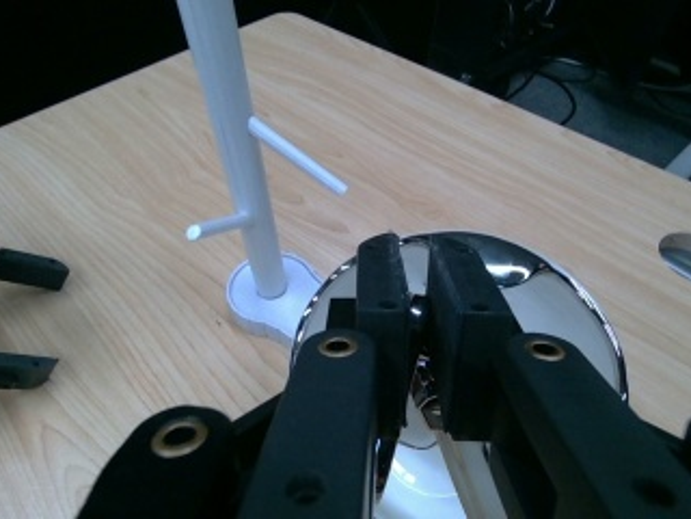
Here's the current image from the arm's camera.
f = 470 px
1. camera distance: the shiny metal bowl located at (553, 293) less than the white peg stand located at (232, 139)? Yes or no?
yes
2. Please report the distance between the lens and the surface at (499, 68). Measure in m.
Roughly 1.519 m.
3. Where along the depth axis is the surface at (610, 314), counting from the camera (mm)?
Estimated at 296 mm.
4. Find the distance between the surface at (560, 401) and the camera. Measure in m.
Roughly 0.059 m from the viewpoint.
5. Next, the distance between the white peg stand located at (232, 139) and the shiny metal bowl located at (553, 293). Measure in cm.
My estimate is 15.2 cm.
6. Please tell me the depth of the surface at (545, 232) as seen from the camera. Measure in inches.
I'd say 13.6 in.
